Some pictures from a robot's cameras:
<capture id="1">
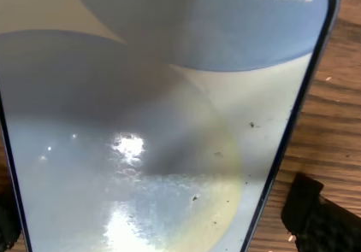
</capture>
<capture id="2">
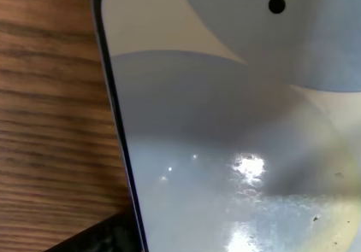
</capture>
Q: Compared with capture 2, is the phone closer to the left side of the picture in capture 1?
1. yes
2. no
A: 1
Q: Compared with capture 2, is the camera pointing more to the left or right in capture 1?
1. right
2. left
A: 1
